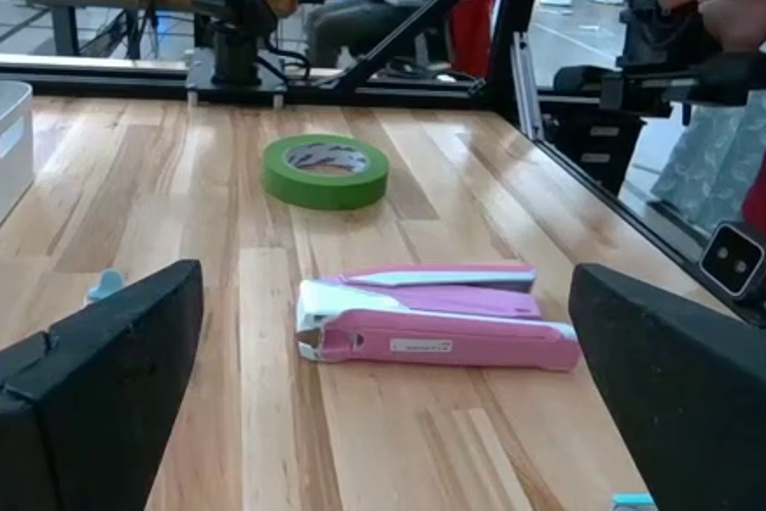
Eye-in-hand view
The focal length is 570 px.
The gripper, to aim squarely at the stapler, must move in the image down.
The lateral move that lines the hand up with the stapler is 1.5 inches to the right.
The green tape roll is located 17.4 inches from the end effector's fingertips.
